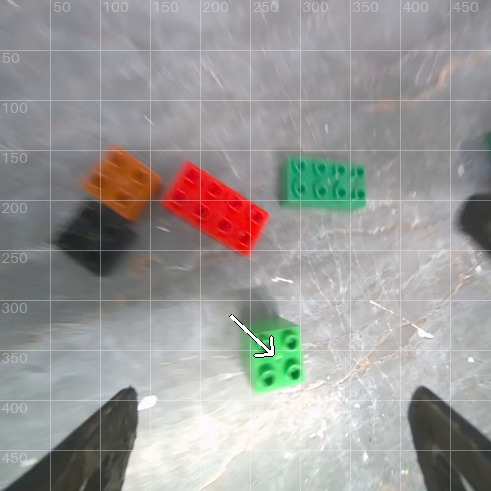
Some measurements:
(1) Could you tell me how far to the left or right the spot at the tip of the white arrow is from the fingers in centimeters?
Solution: Right by 0.1 cm.
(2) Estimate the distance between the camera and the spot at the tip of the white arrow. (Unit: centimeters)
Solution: Around 16.6 cm.
